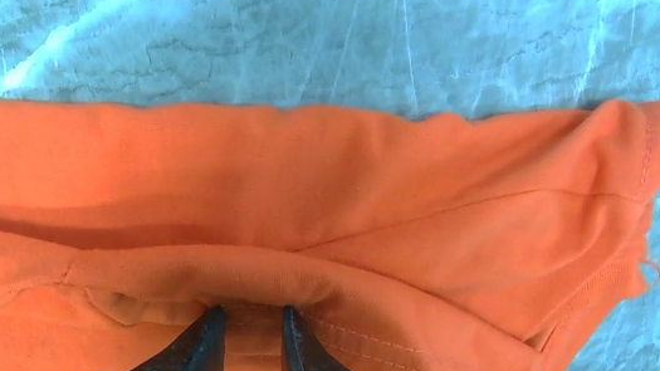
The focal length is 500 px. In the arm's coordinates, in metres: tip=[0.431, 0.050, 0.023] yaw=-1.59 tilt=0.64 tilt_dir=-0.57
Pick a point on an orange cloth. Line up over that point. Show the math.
Orange cloth: pixel (42, 243)
Going straight down, the gripper lands at: (248, 317)
Offset right in the image: about -0.054 m
Offset up in the image: about 0.030 m
Image right, in the arm's axes = (cos(yaw), sin(yaw)) = (cos(-1.59), sin(-1.59)) = (-0.019, -1.000)
Image up, in the arm's axes = (-sin(yaw), cos(yaw)) = (1.000, -0.019)
Move = offset right * image right + offset up * image up = -0.054 * (-0.019, -1.000) + 0.030 * (1.000, -0.019) = (0.031, 0.053) m
New position = tip + move = (0.431, 0.050) + (0.031, 0.053) = (0.462, 0.103) m
Length of the move = sqrt(0.031^2 + 0.053^2) = 0.061 m
Lined up already (within 0.02 m)? 0.061 >= 0.02, so no
